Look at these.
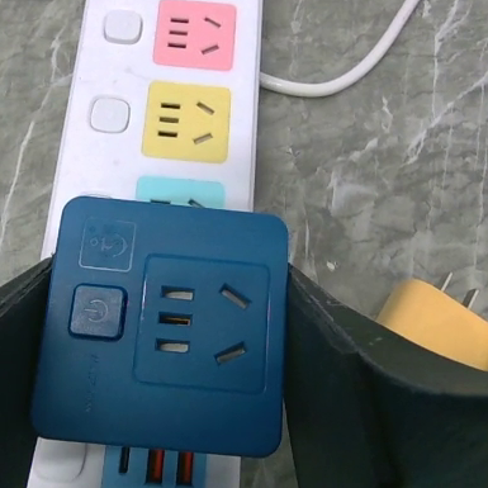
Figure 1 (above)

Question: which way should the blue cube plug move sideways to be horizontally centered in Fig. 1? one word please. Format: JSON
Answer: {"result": "right"}

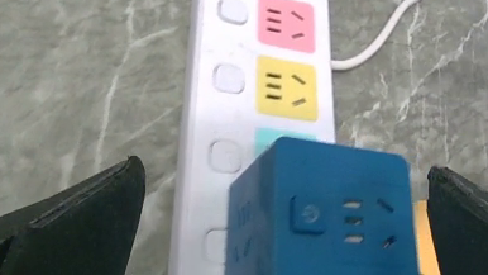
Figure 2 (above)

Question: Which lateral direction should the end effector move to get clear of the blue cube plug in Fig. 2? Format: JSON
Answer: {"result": "left"}

